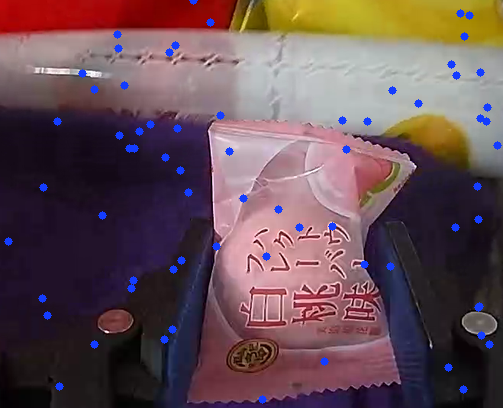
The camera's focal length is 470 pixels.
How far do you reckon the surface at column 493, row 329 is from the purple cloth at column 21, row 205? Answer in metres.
Approximately 0.205 meters
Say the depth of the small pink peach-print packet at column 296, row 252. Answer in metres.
Approximately 0.102 meters
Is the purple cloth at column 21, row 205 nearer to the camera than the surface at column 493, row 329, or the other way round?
The surface at column 493, row 329
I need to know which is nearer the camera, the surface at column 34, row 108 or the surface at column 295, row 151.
The surface at column 295, row 151
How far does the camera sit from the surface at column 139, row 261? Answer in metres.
Approximately 0.192 meters
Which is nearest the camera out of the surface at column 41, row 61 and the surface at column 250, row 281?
The surface at column 250, row 281
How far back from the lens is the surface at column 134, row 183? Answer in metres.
Approximately 0.201 meters
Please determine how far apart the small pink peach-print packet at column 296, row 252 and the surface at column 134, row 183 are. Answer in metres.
Approximately 0.117 meters
